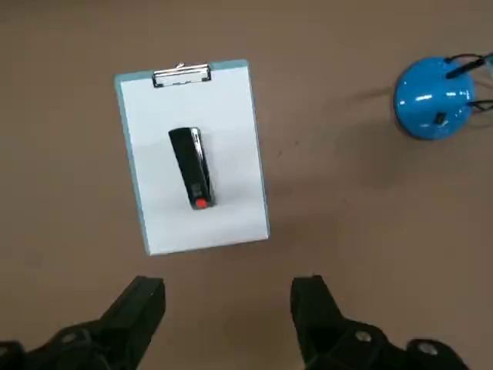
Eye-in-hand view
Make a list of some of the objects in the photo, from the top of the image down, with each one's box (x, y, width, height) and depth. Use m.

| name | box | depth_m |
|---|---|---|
| blue desk lamp | [394, 53, 99, 87] | 0.495 |
| clipboard with white paper | [115, 60, 155, 194] | 0.494 |
| black stapler | [169, 127, 44, 83] | 0.428 |

